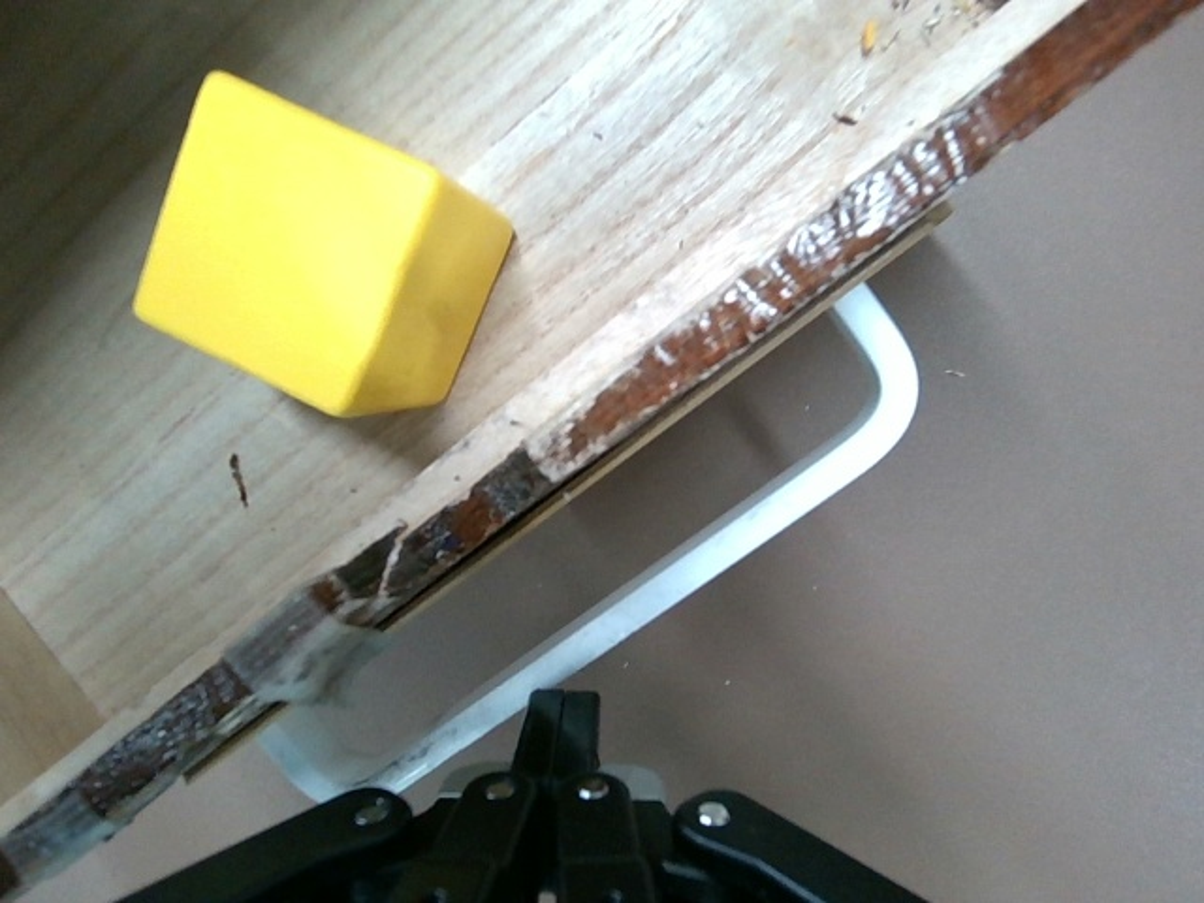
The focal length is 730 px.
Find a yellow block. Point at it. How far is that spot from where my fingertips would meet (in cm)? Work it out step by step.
Where the fingertips would meet: at (562, 735), depth: about 16.4 cm
Yellow block: at (320, 258), depth: about 13.3 cm
Forward = object depth - fingertip depth = 13.3 - 16.4 = -3.1 cm
Right of the fingertips: about -4.2 cm
Down from the fingertips: about -9.9 cm
Straight-line distance = sqrt(forward^2 + right^2 + down^2) = sqrt((-3.1)^2 + (-4.2)^2 + (-9.9)^2) = 11.2 cm
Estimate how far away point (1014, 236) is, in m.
0.263
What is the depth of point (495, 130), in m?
0.175
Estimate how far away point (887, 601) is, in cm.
28.5
